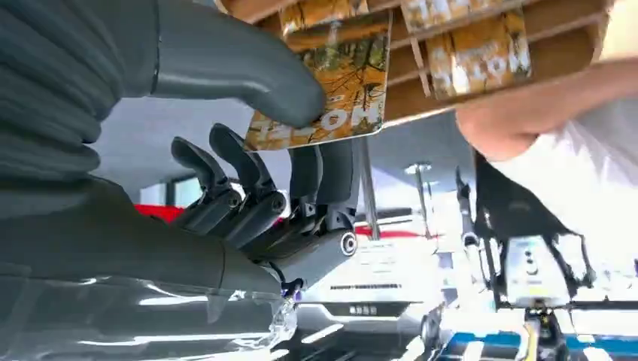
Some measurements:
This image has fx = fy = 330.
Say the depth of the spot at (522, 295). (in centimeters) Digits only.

159

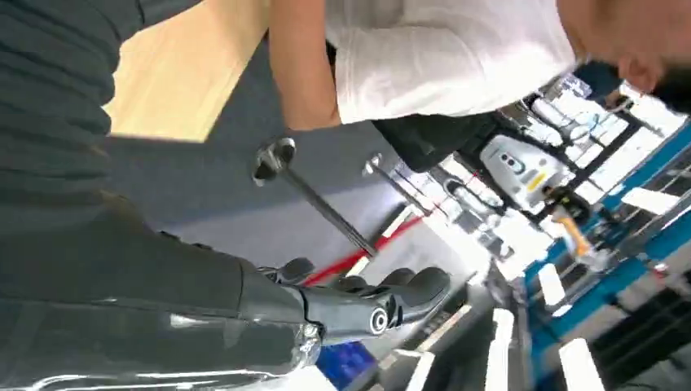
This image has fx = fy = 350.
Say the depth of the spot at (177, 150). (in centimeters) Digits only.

152

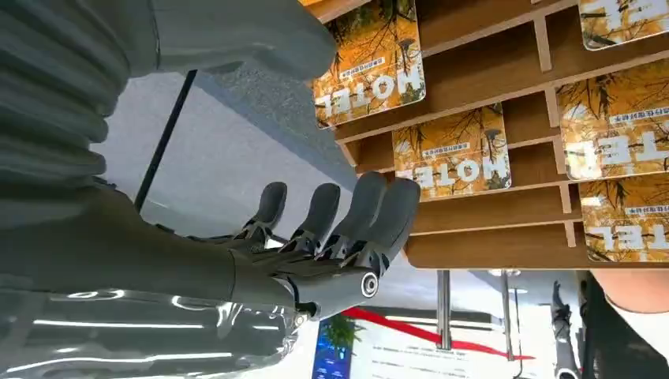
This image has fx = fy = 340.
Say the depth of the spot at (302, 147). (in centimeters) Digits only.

179

